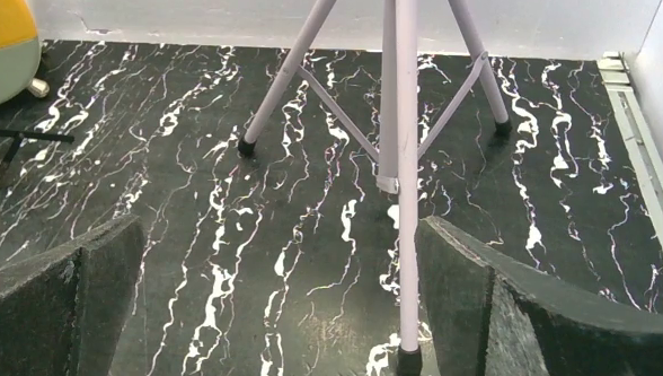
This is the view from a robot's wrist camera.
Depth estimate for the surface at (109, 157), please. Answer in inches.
22.5
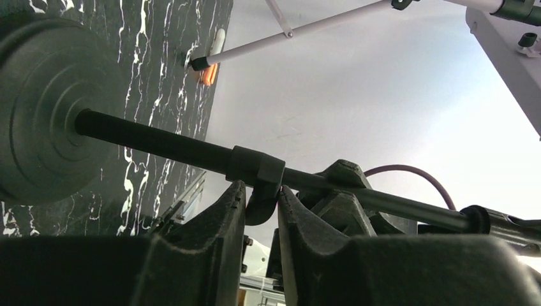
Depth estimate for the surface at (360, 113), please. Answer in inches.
27.9
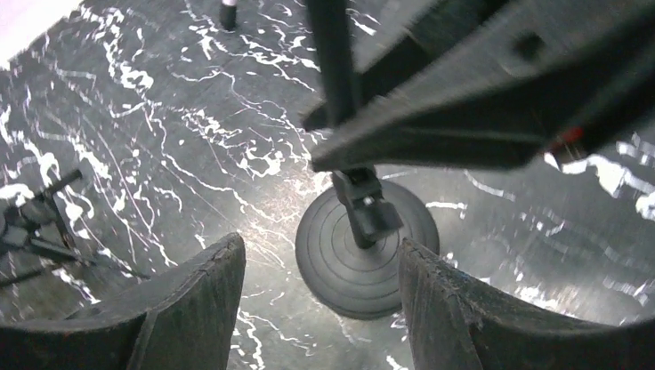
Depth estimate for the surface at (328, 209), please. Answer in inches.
12.4
